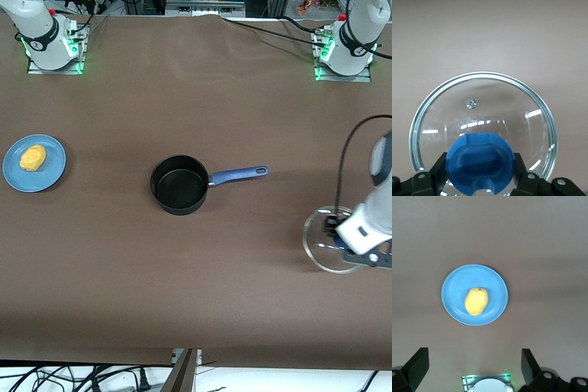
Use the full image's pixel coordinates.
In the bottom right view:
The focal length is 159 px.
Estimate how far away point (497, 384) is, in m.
0.62
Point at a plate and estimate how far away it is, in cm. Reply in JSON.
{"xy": [453, 294], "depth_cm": 48.7}
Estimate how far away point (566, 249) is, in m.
0.44
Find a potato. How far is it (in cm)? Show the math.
Position in the image: (476, 301)
Edges: (469, 313), (482, 289)
Size in pixels = sqrt((482 - 469)^2 + (313 - 289)^2) = 27 px
True size: about 8.5 cm
Depth = focal length * true size / size in pixels = 159 * 8.5 / 27 = 50.1 cm
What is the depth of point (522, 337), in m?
0.55
